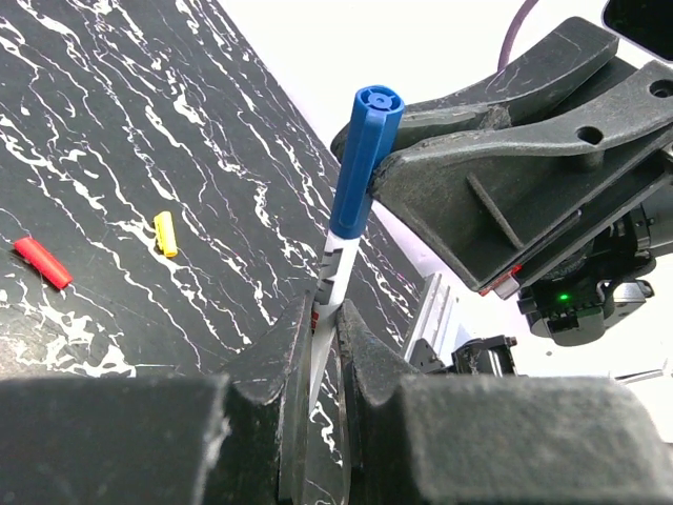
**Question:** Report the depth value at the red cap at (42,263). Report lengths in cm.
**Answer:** 28.3

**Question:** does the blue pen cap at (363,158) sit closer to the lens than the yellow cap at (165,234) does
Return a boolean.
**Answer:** true

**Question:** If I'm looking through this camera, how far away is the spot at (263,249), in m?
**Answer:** 0.466

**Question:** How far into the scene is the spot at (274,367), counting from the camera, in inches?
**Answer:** 3.4

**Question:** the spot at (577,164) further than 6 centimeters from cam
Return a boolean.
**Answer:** true

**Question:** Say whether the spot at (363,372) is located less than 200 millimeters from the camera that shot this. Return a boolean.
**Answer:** true

